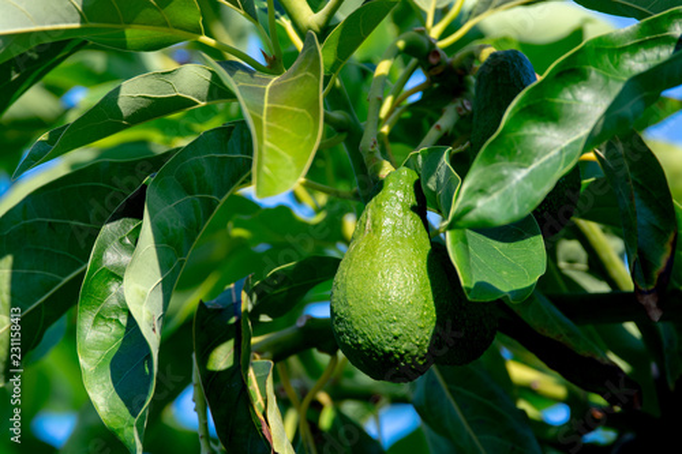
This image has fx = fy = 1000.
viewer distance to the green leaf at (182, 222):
20.1 inches
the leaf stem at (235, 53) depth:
22.6 inches
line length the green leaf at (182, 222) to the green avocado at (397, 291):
4.7 inches
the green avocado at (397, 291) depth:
18.5 inches
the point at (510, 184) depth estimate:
15.8 inches
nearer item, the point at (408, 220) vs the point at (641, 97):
the point at (641, 97)
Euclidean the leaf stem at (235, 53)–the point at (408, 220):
6.0 inches
